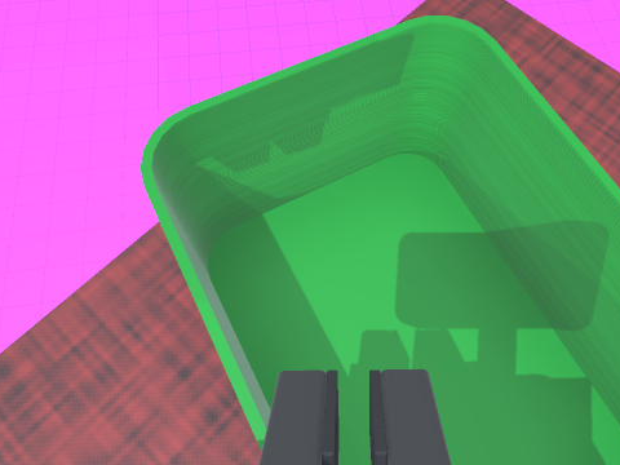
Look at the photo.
Find the depth of the bin seen at (444, 260). (in millimeters) No need to be exact.
240
Camera distance of point (29, 335)? (in millimeters) No need to be exact.
235
How much further away from here is point (590, 120) than point (496, 357)? (in millimeters) No need to be exact.
51
Estimate the camera's range to point (213, 173). (in millimeters) No need to be exact.
207
Range to point (349, 286)? (in millimeters) No need to be exact.
236
How far away does point (47, 403) sit from the point where this was shot? (in millimeters) No need to be exact.
223
